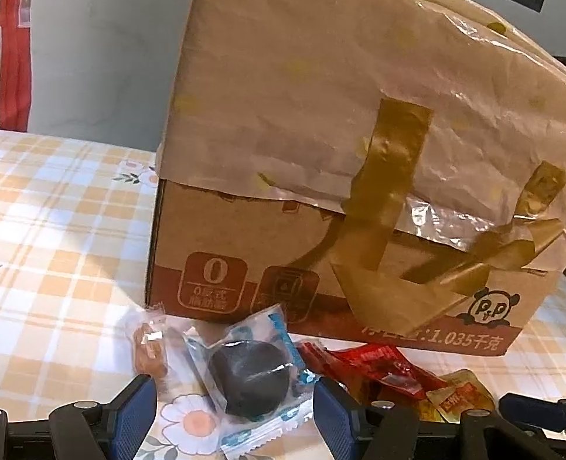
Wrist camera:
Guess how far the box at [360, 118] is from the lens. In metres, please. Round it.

0.21 m

